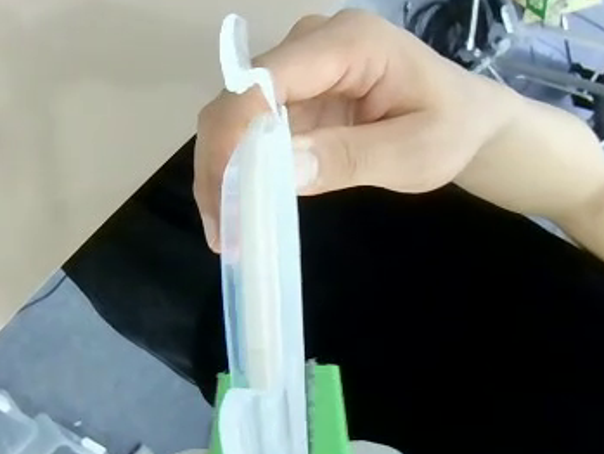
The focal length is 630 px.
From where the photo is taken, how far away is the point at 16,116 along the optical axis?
0.48 meters

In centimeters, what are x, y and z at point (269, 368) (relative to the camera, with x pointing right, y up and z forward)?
(-0.6, -2.5, 10.9)

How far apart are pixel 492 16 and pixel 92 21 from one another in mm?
2044

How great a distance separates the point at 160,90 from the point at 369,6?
1485 millimetres

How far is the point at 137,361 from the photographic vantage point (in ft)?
6.08

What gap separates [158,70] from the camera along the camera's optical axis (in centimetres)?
55.2

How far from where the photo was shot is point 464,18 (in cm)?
214.5

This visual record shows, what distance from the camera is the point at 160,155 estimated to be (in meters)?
0.59

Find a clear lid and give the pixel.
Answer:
[260,272]

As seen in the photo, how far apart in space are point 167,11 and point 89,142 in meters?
0.14

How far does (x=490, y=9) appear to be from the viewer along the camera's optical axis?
86.97 inches

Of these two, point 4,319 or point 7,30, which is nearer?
point 7,30

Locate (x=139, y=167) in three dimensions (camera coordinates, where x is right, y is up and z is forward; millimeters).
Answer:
(-152, 57, 577)

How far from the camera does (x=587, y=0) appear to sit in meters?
2.06

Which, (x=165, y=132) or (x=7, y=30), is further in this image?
(x=165, y=132)

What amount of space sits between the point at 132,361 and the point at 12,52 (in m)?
1.51

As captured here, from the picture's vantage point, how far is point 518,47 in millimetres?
2509
